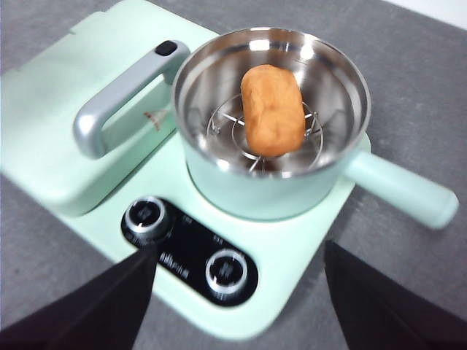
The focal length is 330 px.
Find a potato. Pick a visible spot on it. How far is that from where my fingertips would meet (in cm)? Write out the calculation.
Where the fingertips would meet: pixel (242, 252), depth ≈ 12.3 cm
Potato: pixel (271, 96), depth ≈ 26.3 cm
Forward = object depth - fingertip depth = 26.3 - 12.3 = 14.0 cm
Right of the fingertips ≈ 2.5 cm
Down from the fingertips ≈ -9.2 cm
Distance = sqrt(forward^2 + right^2 + down^2) = sqrt(14.0^2 + 2.5^2 + (-9.2)^2) = 16.9 cm
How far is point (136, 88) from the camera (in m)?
0.284
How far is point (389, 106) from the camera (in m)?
0.442
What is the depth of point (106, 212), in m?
0.298
